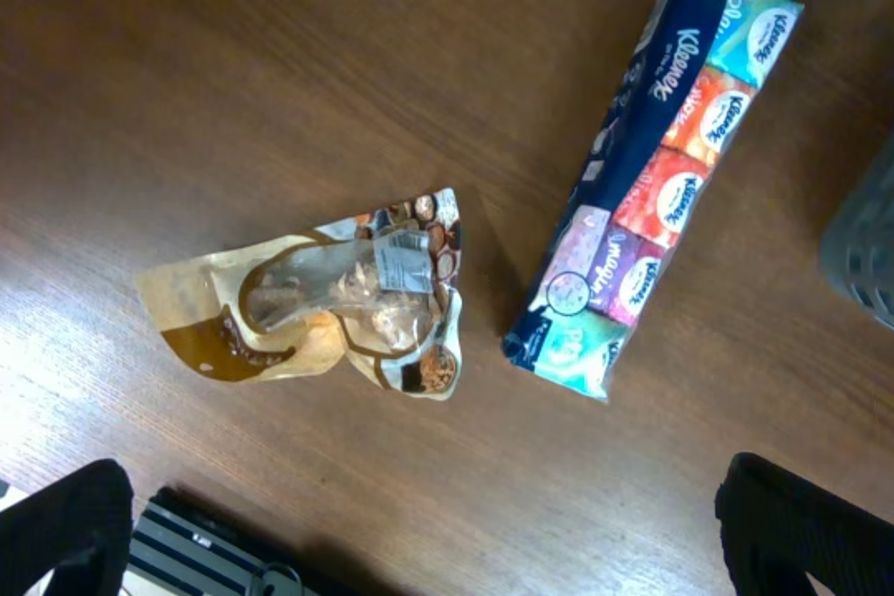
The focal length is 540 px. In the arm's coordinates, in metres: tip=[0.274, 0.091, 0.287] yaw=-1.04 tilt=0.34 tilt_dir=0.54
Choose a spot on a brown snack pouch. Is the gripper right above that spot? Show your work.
Brown snack pouch: at (333, 292)
Going straight down, the gripper lands at: (450, 305)
Error right in the image ~ -0.078 m
Error up in the image ~ 0.007 m
Image right, in the arm's axes = (cos(yaw), sin(yaw)) = (cos(-1.04), sin(-1.04)) = (0.506, -0.862)
Image up, in the arm's axes = (-sin(yaw), cos(yaw)) = (0.862, 0.506)
Move = error right * image right + error up * image up = -0.078 * (0.506, -0.862) + 0.007 * (0.862, 0.506) = (-0.033, 0.071) m
Target = tip + move = (0.274, 0.091) + (-0.033, 0.071) = (0.241, 0.162) m
Distance to move = sqrt((-0.033)**2 + 0.071**2) = 0.078 m
Lined up (within 0.02 m)? 0.078 >= 0.02, so no
